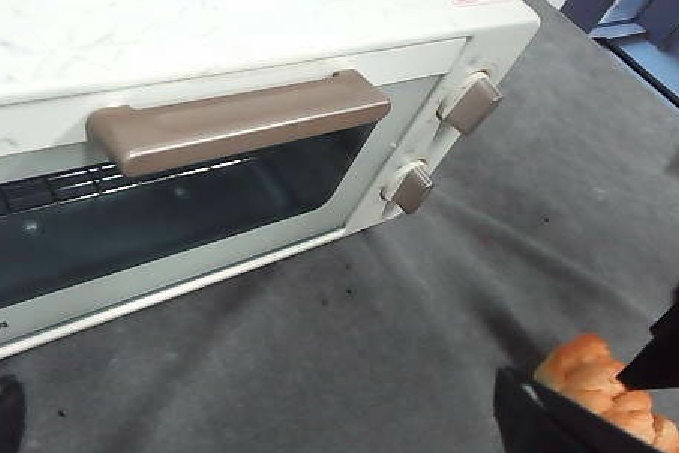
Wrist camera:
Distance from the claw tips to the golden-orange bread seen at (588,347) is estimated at four hundred twenty millimetres.
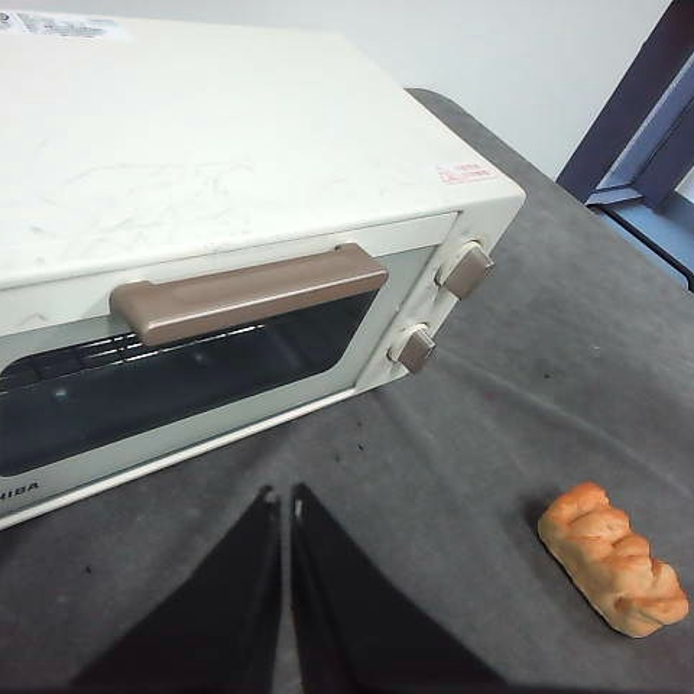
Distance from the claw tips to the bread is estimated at four hundred six millimetres.
